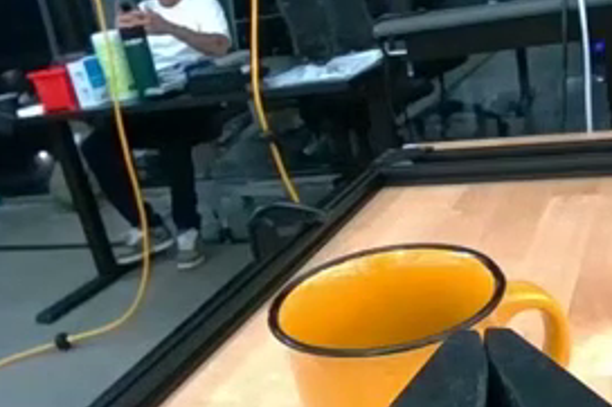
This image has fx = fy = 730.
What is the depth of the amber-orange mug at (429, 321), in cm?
35.6
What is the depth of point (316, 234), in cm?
69.9
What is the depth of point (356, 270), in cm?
38.9
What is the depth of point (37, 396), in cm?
233.2
